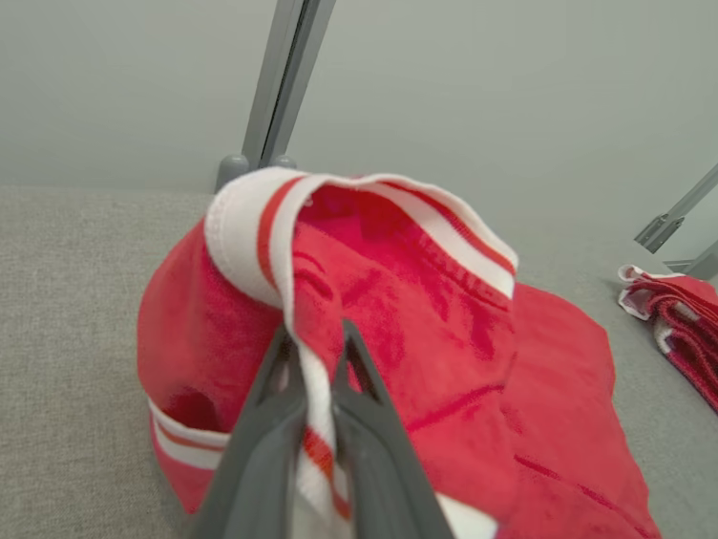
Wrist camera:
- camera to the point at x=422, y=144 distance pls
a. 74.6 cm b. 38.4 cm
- a.
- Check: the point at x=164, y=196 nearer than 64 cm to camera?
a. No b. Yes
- b.
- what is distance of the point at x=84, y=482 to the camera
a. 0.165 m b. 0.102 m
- a.
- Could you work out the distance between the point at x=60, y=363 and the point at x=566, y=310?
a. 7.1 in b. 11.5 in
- b.
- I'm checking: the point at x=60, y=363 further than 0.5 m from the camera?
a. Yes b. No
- b.
